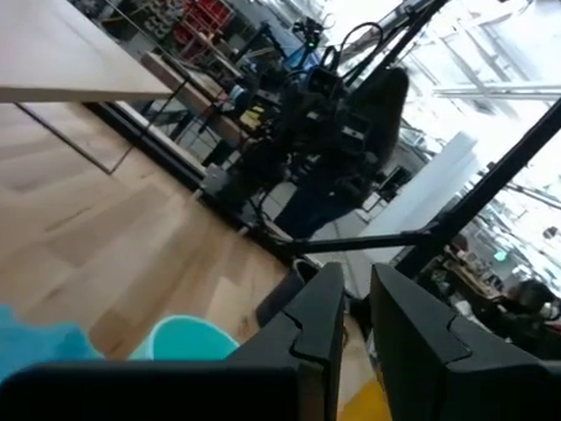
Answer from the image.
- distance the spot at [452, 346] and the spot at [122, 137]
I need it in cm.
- roughly 75.1 cm
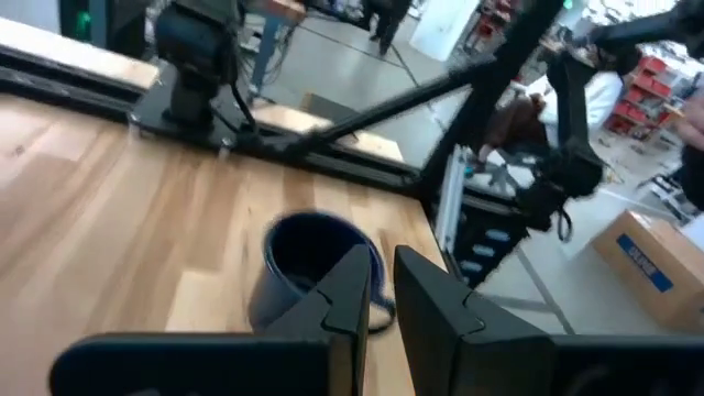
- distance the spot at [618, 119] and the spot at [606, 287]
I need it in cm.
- roughly 329.9 cm
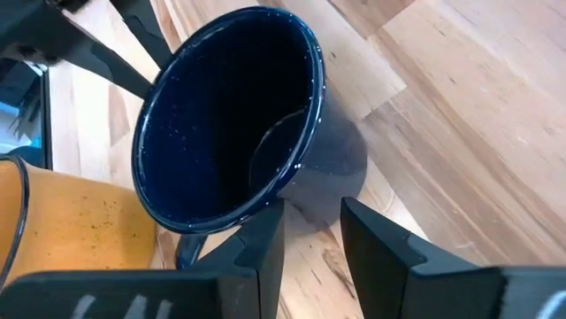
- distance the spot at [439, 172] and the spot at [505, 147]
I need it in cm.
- roughly 3.4 cm
